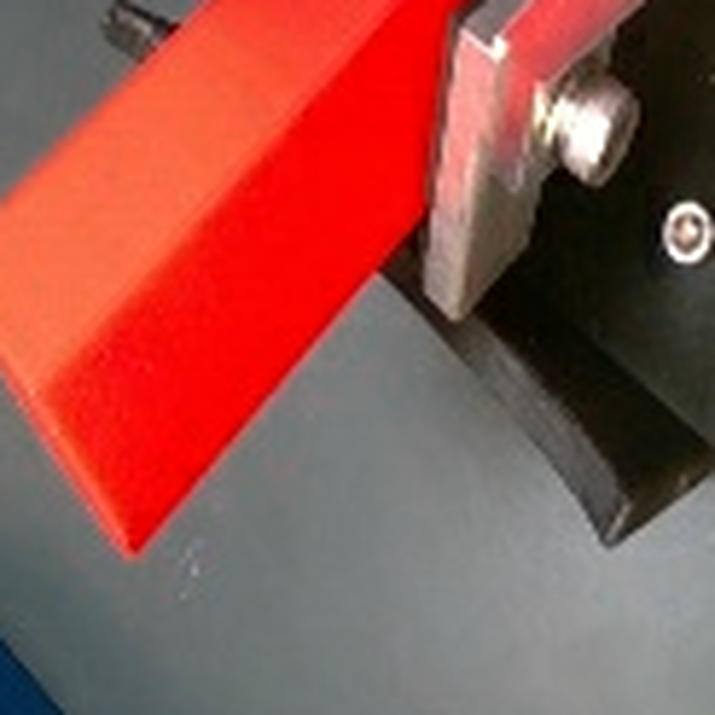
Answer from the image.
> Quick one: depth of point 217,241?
The depth is 11 cm.
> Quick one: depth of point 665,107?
The depth is 19 cm.
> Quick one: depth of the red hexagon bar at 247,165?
The depth is 11 cm.
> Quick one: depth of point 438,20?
The depth is 13 cm.
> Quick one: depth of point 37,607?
The depth is 30 cm.
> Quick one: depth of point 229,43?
The depth is 12 cm.
